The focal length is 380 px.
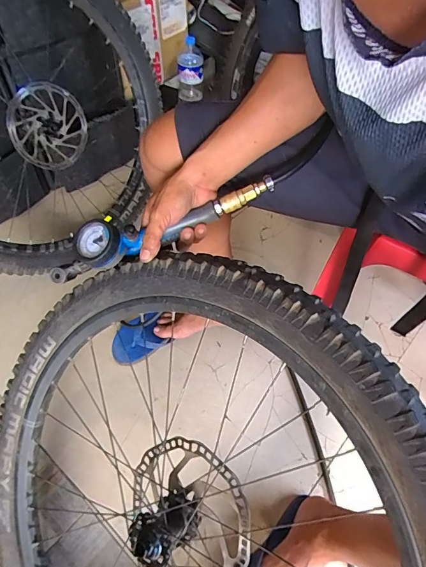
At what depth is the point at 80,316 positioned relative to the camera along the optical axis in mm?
560

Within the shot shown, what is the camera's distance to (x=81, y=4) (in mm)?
843

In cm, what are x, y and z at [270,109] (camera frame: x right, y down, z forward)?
(7.0, -21.1, 46.7)

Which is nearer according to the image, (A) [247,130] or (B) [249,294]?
(B) [249,294]

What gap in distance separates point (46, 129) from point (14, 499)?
0.72 m

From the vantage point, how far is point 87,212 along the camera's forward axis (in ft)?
3.56

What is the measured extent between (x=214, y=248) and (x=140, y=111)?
54.8cm

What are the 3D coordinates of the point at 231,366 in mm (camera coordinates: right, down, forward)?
(42, 193, 897)

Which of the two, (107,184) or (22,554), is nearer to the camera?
(22,554)

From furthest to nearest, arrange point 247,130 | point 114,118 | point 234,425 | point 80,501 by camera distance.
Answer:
point 114,118
point 234,425
point 80,501
point 247,130

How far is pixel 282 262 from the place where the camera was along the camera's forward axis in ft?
3.61

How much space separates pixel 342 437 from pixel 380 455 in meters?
0.50

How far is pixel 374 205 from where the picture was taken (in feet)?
1.63

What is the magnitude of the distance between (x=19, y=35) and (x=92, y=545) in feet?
3.45

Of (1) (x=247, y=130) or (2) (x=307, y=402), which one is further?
(2) (x=307, y=402)

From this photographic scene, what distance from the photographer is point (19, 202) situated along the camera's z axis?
90.0 cm

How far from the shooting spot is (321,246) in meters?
1.12

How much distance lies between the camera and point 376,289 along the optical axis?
1004 millimetres

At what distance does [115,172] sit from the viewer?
4.058 feet

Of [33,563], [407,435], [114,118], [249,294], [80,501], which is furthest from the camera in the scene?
[114,118]

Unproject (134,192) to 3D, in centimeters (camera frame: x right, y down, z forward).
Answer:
(-22.3, -25.9, 108.5)

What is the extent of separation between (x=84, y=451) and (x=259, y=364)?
1.374 feet

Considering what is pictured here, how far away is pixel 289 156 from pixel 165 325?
20.58 inches
